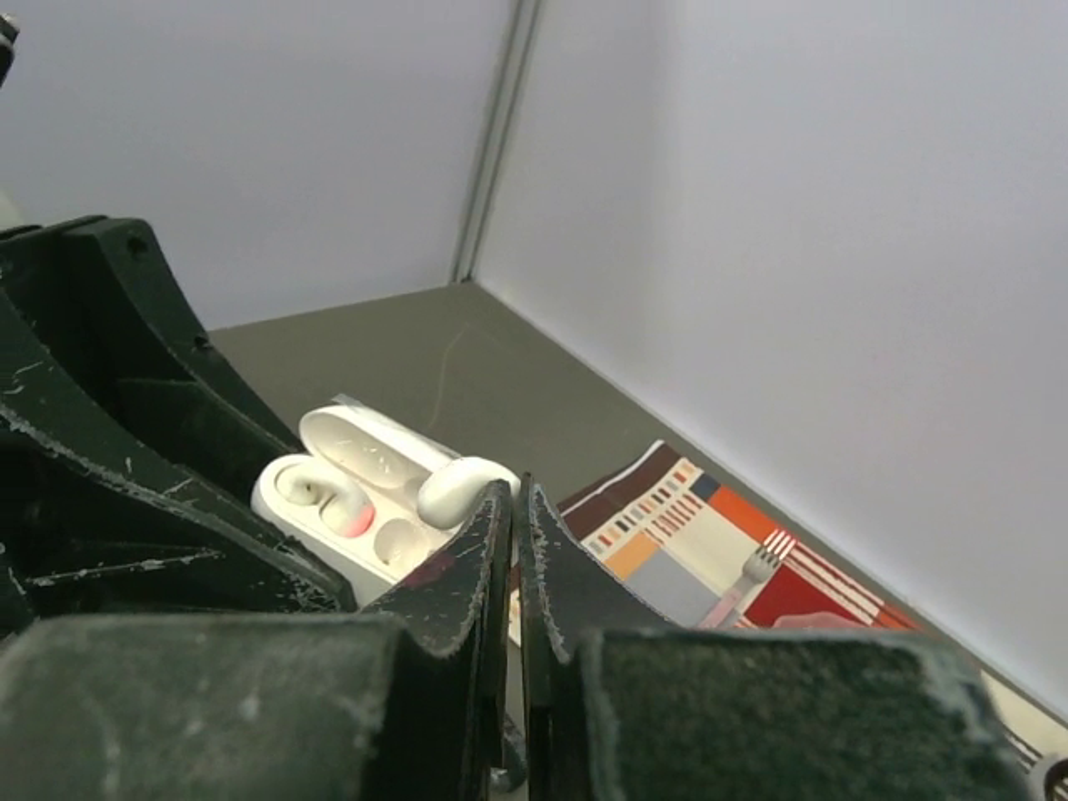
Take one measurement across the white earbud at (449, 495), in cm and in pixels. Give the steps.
Actual size ~ 2.2 cm
Endpoints: (417, 511), (504, 469)
Apparent size = sqrt((504 - 417)**2 + (511 - 469)**2) = 97 px
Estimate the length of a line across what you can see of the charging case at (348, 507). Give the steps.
Actual size ~ 4.0 cm
Endpoints: (311, 550), (415, 434)
Apparent size = sqrt((415 - 311)**2 + (550 - 434)**2) = 156 px
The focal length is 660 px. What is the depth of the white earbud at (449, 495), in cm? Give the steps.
Depth = focal length * actual size / apparent size = 660 * 2.2 / 97 = 15.0 cm
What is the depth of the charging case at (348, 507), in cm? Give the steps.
Depth = focal length * actual size / apparent size = 660 * 4.0 / 156 = 16.9 cm
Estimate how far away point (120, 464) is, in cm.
15.4
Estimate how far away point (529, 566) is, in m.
0.096
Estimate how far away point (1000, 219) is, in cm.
55.0
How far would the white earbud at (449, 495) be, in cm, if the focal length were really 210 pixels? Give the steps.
Depth = focal length * actual size / apparent size = 210 * 2.2 / 97 = 4.8 cm
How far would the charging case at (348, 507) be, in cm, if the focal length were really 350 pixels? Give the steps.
Depth = focal length * actual size / apparent size = 350 * 4.0 / 156 = 9.0 cm
